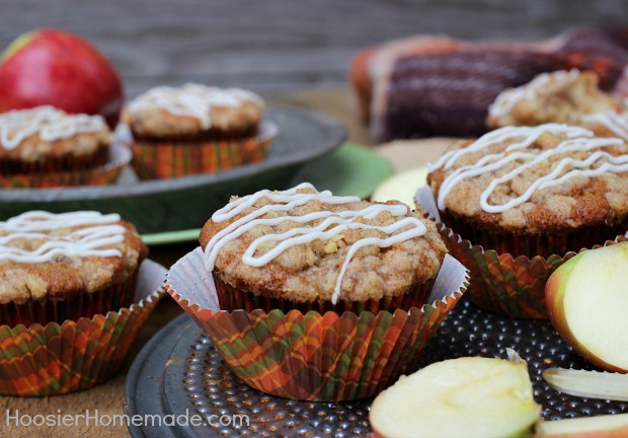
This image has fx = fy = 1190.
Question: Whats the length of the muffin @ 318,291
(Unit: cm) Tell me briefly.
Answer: About 8 centimeters.

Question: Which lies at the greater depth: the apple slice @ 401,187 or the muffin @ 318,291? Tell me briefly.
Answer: The apple slice is the farther one.

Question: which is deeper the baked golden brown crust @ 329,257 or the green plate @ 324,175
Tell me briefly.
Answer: I'd go with the green plate.

